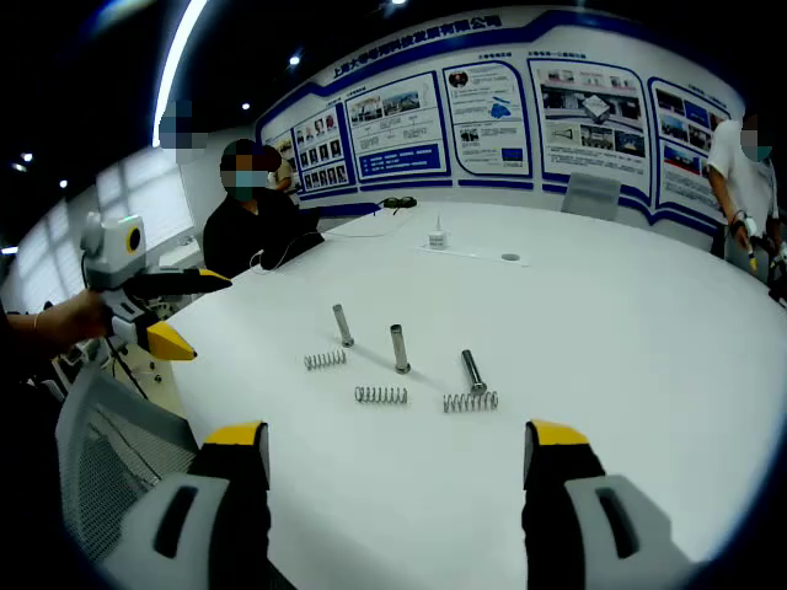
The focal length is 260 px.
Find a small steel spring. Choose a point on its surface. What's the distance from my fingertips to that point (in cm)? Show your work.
Where the fingertips would meet: at (406, 421), depth ≈ 12.5 cm
Small steel spring: at (364, 393), depth ≈ 25.6 cm
Forward = object depth - fingertip depth = 25.6 - 12.5 = 13.1 cm
Right of the fingertips ≈ -3.9 cm
Down from the fingertips ≈ 3.2 cm
Distance = √(forward² + right² + down²) = √(13.1² + (-3.9)² + 3.2²) = 14.0 cm
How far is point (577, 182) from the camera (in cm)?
130.0
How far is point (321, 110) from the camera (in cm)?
250.7
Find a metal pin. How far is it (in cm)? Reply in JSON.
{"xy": [402, 368], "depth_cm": 27.7}
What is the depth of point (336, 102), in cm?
234.1
